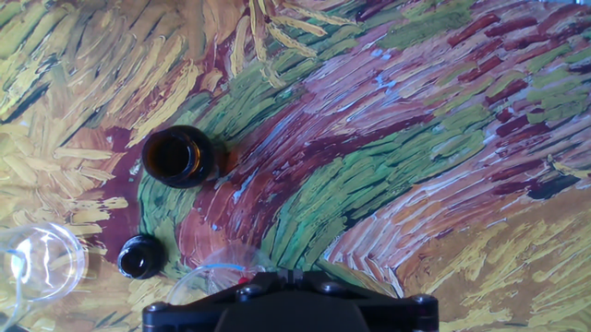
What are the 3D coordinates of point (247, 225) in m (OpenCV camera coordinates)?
(-0.052, 0.065, 0.427)

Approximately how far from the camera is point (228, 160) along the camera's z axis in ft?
1.401

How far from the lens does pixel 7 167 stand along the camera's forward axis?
1.394 feet

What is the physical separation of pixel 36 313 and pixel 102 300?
6.8 centimetres

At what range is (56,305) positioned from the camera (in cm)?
42.3

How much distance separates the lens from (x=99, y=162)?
0.426m

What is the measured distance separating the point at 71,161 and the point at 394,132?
13.02 inches

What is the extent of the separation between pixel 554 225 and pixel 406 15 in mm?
263

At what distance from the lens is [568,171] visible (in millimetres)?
428

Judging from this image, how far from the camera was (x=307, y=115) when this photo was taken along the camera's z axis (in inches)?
16.84

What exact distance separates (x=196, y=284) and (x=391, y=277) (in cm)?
20.0

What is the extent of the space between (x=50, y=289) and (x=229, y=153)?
8.85 inches

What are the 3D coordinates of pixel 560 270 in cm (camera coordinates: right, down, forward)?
(26.7, 11.1, 42.8)

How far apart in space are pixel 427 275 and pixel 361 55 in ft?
0.770

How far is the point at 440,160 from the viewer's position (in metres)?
0.428

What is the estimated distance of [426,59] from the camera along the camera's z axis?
429 mm

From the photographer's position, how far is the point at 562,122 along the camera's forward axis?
0.429 meters

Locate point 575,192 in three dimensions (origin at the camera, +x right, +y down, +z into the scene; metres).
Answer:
(0.284, 0.031, 0.428)
